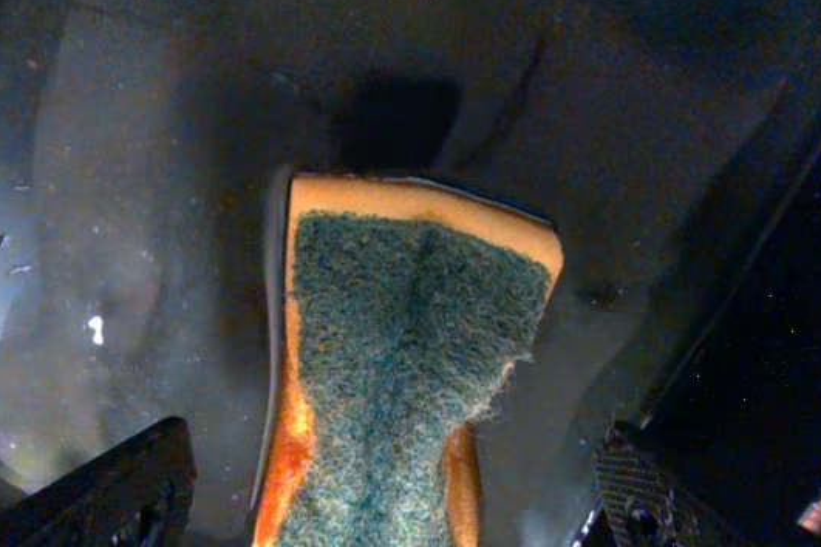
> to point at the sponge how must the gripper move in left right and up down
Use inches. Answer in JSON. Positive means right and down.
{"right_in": 0.2, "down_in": -1.3}
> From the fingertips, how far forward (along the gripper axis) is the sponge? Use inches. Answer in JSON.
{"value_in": 0.5}
